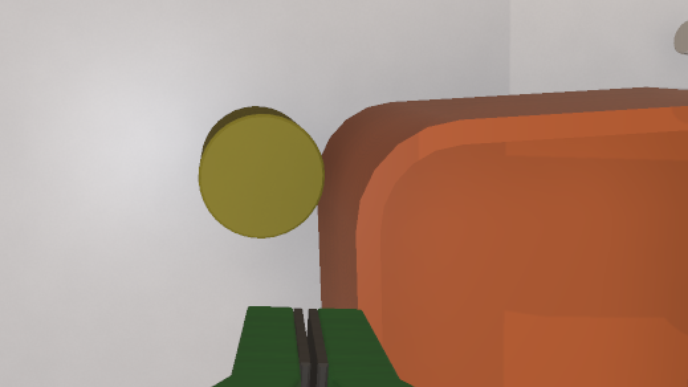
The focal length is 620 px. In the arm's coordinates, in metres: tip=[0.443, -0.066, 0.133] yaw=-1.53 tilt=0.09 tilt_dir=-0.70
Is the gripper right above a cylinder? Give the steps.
Cylinder: pixel (260, 172)
Where the gripper would land: (266, 227)
Offset right in the picture ≈ -0.003 m
Offset up in the picture ≈ 0.017 m
Picture right, in the arm's axes = (cos(yaw), sin(yaw)) = (cos(-1.53), sin(-1.53)) = (0.041, -0.999)
Picture up, in the arm's axes = (-sin(yaw), cos(yaw)) = (0.999, 0.041)
Move = offset right × picture right + offset up × picture up = -0.003 × (0.041, -0.999) + 0.017 × (0.999, 0.041) = (0.017, 0.004) m
Target = tip + move = (0.443, -0.066) + (0.017, 0.004) = (0.460, -0.062) m
Length of the move = √(0.017² + 0.004²) = 0.017 m
Lined up (within 0.02 m)? 0.017 < 0.02, so yes
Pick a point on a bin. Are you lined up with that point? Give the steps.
Bin: pixel (521, 253)
Where the gripper would land: (266, 227)
Offset right in the picture ≈ 0.096 m
Offset up in the picture ≈ -0.016 m
Picture right, in the arm's axes = (cos(yaw), sin(yaw)) = (cos(-1.53), sin(-1.53)) = (0.041, -0.999)
Picture up, in the arm's axes = (-sin(yaw), cos(yaw)) = (0.999, 0.041)
Move = offset right × picture right + offset up × picture up = 0.096 × (0.041, -0.999) + (-0.016) × (0.999, 0.041) = (-0.012, -0.097) m
Target = tip + move = (0.443, -0.066) + (-0.012, -0.097) = (0.431, -0.163) m
Length of the move = √((-0.012)² + (-0.097)²) = 0.098 m
Lined up (within 0.02 m)? 0.098 ≥ 0.02, so no
